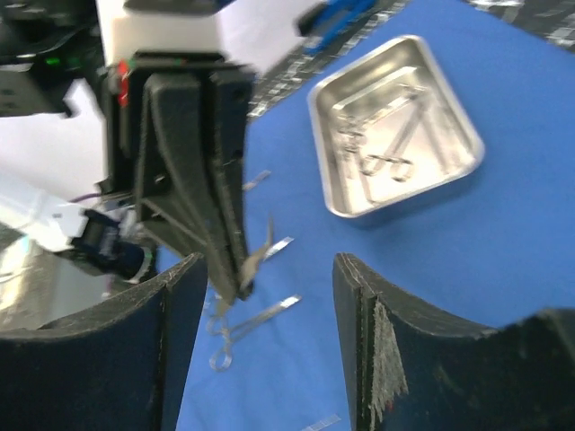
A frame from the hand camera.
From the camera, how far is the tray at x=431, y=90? Around 44 cm.
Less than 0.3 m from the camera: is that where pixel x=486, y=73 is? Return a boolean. False
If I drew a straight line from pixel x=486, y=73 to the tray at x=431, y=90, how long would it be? Around 6 cm.
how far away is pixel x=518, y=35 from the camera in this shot Around 41 cm.
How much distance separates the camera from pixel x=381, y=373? Around 8 cm.
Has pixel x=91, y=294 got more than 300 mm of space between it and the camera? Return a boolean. True
